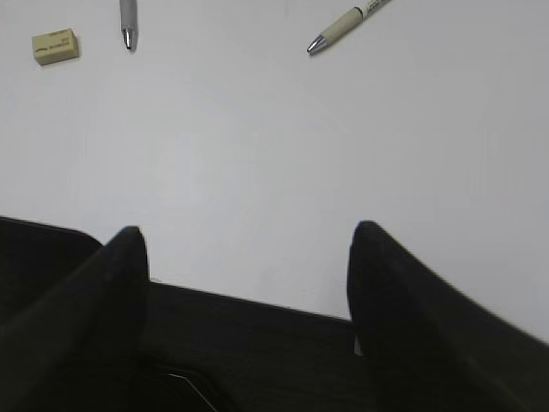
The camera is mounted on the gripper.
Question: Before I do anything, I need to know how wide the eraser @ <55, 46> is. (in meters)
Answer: About 0.024m, judging by the image.

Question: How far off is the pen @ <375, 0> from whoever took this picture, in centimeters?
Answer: Estimated at 38.4cm.

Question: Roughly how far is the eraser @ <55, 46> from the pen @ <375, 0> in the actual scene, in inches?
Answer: Close to 10.1in.

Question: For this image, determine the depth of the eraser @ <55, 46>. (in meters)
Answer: The camera is 0.378m from the eraser @ <55, 46>.

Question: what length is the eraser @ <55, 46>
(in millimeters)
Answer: Looks like 35mm.

